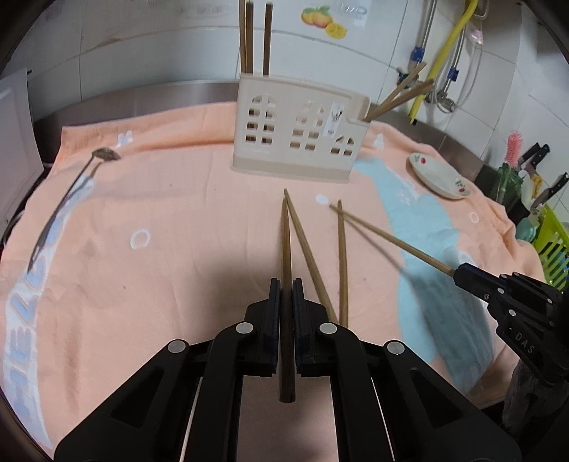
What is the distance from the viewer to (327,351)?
7.0 centimetres

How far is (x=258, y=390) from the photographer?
0.125 metres

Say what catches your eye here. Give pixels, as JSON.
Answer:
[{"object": "slim brown wooden chopstick", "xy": [285, 256]}, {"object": "metal spoon", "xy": [51, 223]}]

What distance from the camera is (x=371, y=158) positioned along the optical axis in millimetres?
454

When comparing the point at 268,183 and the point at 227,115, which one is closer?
the point at 268,183

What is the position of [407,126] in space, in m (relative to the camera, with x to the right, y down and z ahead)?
(0.318, -0.272, 0.469)

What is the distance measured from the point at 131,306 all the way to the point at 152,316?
2.3 cm

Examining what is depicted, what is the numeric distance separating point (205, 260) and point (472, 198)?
57.7 centimetres

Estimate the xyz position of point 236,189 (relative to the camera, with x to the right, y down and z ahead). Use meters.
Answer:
(-0.066, -0.053, 0.278)

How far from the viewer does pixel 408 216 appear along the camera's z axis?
0.318 meters

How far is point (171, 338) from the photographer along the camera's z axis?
0.450 ft

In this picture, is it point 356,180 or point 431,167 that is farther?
point 431,167

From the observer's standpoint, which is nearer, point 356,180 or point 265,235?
point 265,235

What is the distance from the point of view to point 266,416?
0.112 metres

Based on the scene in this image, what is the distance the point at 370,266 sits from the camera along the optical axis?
230mm

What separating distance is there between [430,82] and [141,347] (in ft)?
1.358

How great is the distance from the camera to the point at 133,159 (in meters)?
0.280

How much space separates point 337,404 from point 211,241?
193 mm
